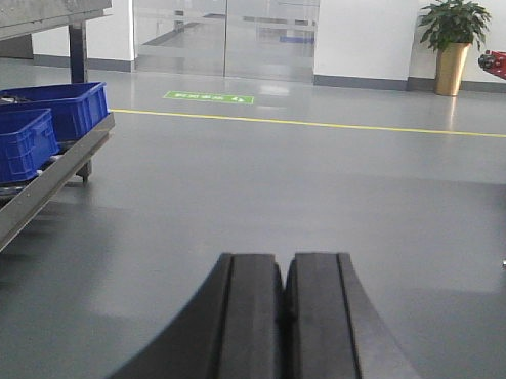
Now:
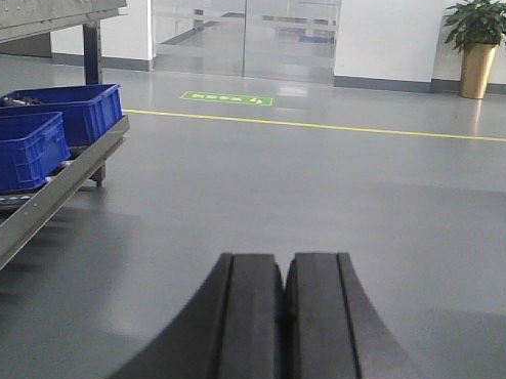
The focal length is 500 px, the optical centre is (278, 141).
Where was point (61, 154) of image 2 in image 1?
[51, 148]
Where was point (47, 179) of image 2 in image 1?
[38, 172]
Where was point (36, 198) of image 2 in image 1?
[28, 189]
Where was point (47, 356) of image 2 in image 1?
[42, 337]
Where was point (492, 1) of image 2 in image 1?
[464, 1]
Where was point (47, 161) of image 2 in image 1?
[38, 154]
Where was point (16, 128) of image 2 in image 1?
[7, 124]
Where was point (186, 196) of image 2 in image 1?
[171, 190]
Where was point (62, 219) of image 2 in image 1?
[51, 213]
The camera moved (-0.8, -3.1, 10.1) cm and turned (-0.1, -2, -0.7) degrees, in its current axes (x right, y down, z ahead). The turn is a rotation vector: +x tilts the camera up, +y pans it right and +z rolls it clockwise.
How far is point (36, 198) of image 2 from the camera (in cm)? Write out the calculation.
Same point in image 1: (28, 189)
Lens distortion: small
Corrected for the turn = (28, 189) rotated by (0.1, 2, 0.7) degrees = (49, 184)
Disparity in y = 184 − 198 = -14 px
Pixels from centre = 184 − 141 = 43 px
Depth = (focal length × move down − pixels from centre × move ahead) / disparity = (500 × (-3.1) − 43 × 10.1) / (-14) = (-1550 − 434.3) / (-14) = -1984.3 / (-14) = 141.7 cm
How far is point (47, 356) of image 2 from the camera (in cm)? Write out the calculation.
Same point in image 1: (42, 337)
Lens distortion: small
Corrected for the turn = (42, 337) rotated by (0.1, 2, 0.7) degrees = (61, 330)
Disparity in y = 330 − 356 = -26 px
Pixels from centre = 330 − 141 = 189 px
Depth = (focal length × move down − pixels from centre × move ahead) / disparity = (500 × (-3.1) − 189 × 10.1) / (-26) = (-1550 − 1908.9) / (-26) = -3458.9 / (-26) = 133.0 cm
